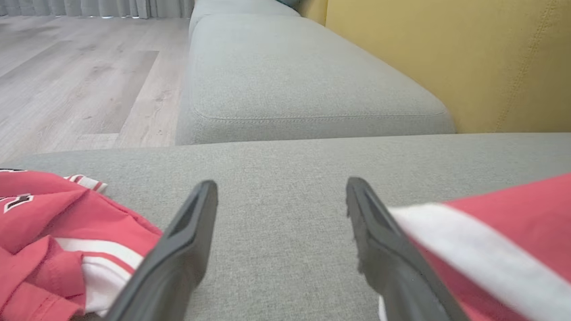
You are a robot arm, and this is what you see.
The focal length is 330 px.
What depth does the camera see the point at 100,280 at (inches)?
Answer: about 8.0 in
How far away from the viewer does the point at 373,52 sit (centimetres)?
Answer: about 110.3 cm
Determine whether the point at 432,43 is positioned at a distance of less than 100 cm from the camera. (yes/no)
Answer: yes
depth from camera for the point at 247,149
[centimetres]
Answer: about 41.6 cm
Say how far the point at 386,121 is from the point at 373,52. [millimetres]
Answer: about 555 mm
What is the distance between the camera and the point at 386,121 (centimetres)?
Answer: about 63.8 cm
